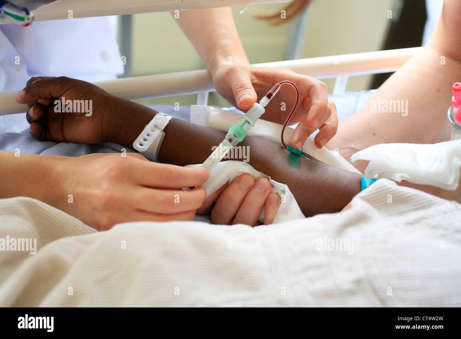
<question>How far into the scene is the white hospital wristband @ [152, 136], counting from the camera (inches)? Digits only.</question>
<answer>22.8</answer>
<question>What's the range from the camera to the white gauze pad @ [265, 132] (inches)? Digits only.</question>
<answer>23.9</answer>
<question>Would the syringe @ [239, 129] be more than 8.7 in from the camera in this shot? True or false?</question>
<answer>true</answer>
